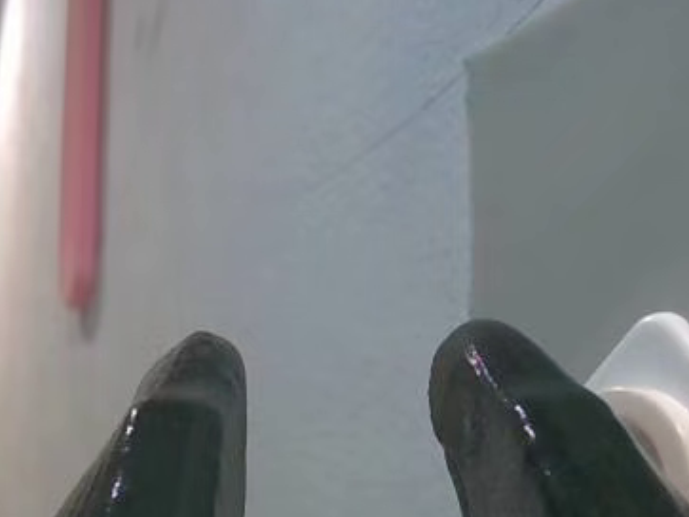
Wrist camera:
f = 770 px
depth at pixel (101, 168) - 52.3 centimeters.
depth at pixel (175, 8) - 39.5 centimeters.
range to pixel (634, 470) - 6.7 centimeters.
